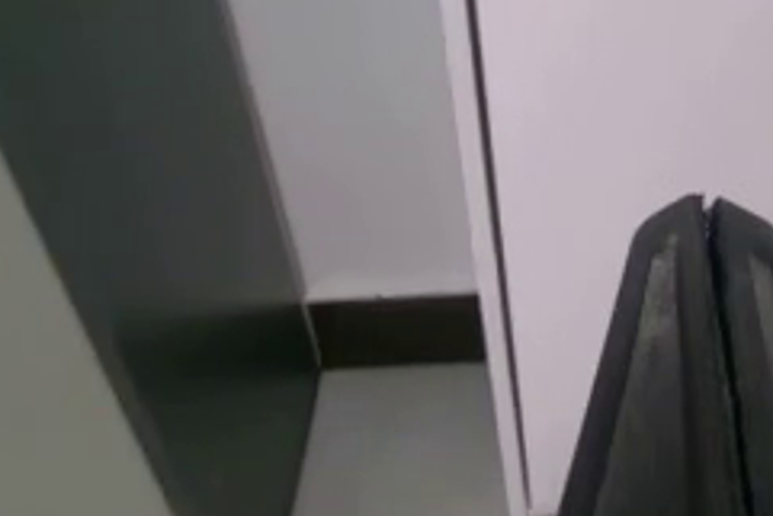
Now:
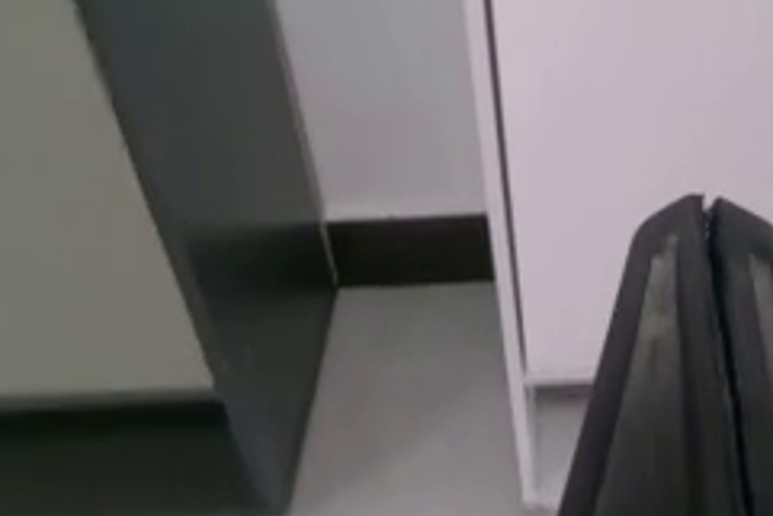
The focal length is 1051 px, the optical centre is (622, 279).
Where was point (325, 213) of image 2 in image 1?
[306, 292]
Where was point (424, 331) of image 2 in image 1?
[417, 421]
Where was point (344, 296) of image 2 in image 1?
[329, 380]
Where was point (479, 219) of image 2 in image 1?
[472, 295]
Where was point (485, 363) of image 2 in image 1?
[483, 460]
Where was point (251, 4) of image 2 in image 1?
[219, 77]
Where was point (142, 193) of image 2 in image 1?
[85, 328]
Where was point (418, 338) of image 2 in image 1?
[410, 429]
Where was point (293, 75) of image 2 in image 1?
[269, 147]
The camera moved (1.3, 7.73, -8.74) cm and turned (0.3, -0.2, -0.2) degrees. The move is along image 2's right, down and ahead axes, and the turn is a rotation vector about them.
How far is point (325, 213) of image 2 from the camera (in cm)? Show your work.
In image 1: (306, 292)
Lens distortion: small
Without the rotation = (306, 292) rotated by (-0.3, 0.2, 0.2) degrees = (310, 296)
Shift in y = 296 - 213 = 83 px
Pixels from centre = 296 - 279 = 17 px
Depth = (focal length * move down - pixels from centre * move ahead) / shift = (1051 * 7.73 - 17 * (-8.74)) / 83 = (8124.23 - (-148.58)) / 83 = 8272.81 / 83 = 99.7 cm
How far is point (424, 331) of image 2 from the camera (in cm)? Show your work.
In image 1: (417, 421)
Lens distortion: small
Without the rotation = (417, 421) rotated by (-0.3, 0.2, 0.2) degrees = (420, 426)
Shift in y = 426 - 331 = 95 px
Pixels from centre = 426 - 279 = 147 px
Depth = (focal length * move down - pixels from centre * move ahead) / shift = (1051 * 7.73 - 147 * (-8.74)) / 95 = (8124.23 - (-1284.78)) / 95 = 9409.01 / 95 = 99.0 cm
